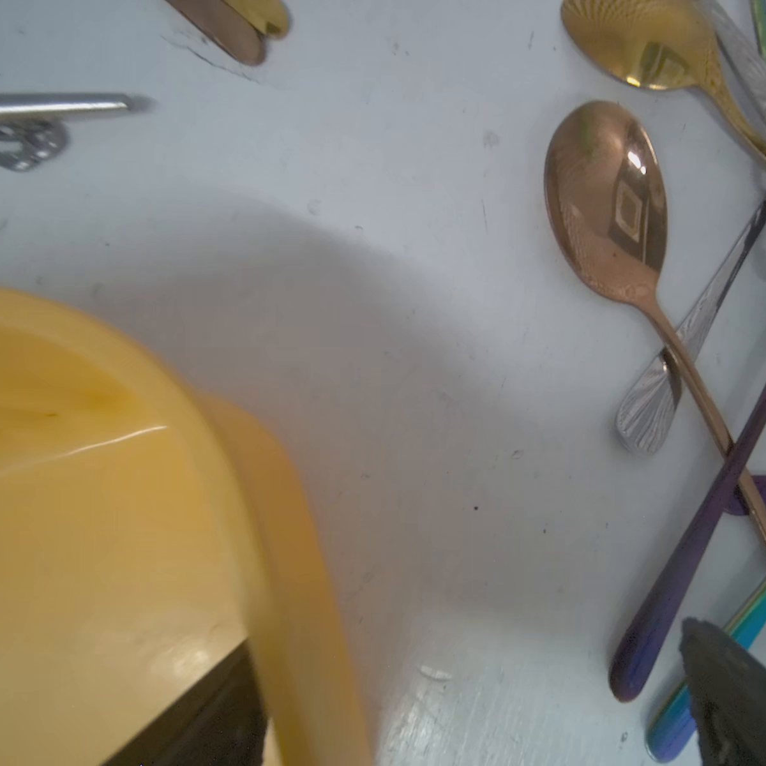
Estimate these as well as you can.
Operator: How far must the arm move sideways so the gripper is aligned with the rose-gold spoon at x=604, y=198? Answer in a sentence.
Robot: With respect to the gripper tips, the lateral displacement of the rose-gold spoon at x=604, y=198 is 47 mm right.
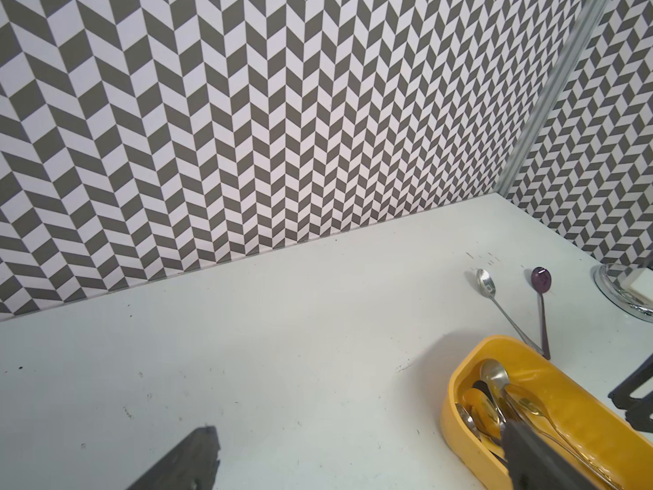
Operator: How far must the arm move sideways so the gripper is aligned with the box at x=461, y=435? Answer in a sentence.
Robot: With respect to the gripper tips, the lateral displacement of the box at x=461, y=435 is 132 mm right.
